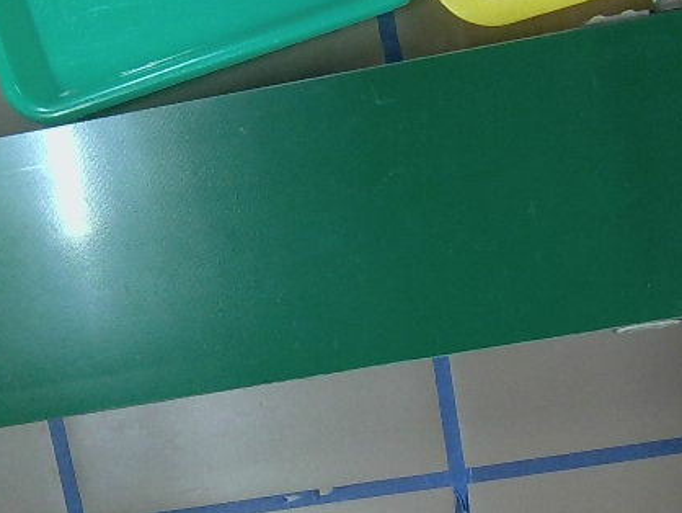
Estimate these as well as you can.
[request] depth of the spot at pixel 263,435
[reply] 47.4 centimetres
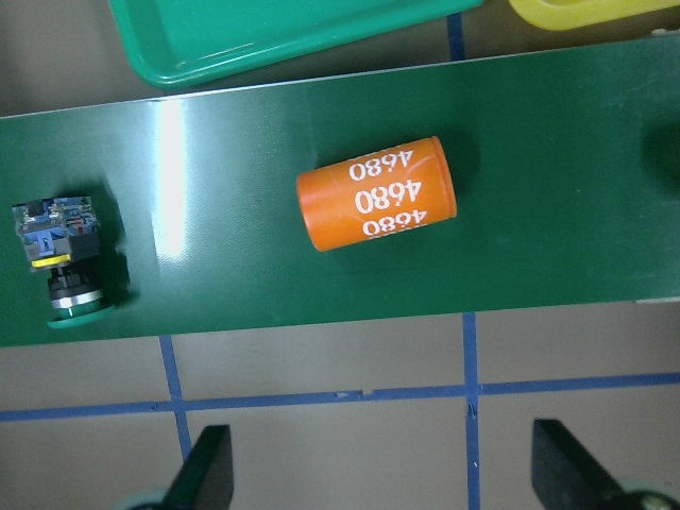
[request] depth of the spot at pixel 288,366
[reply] 40.7 centimetres
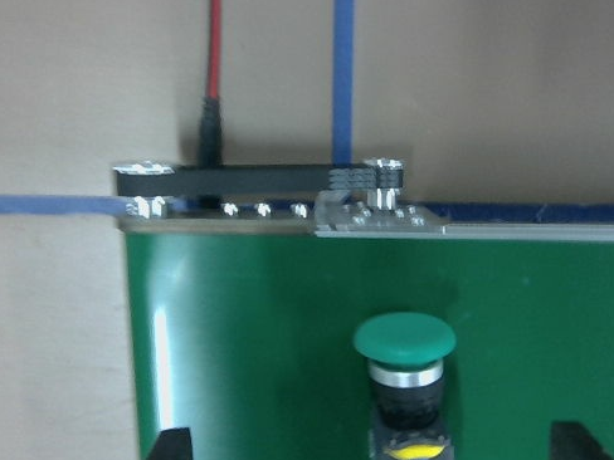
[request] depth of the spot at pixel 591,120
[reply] 29.9 centimetres
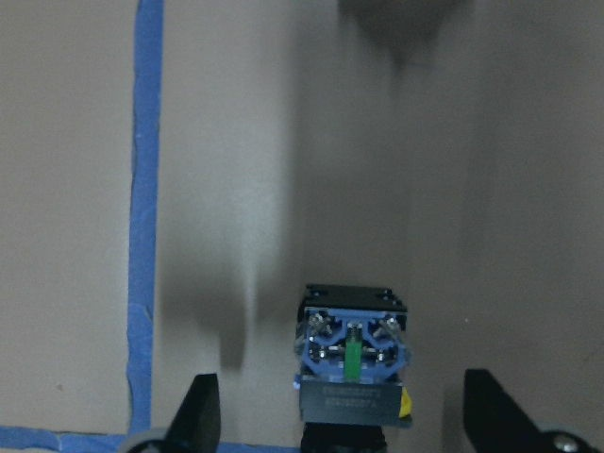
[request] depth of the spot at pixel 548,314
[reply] 16.6 centimetres
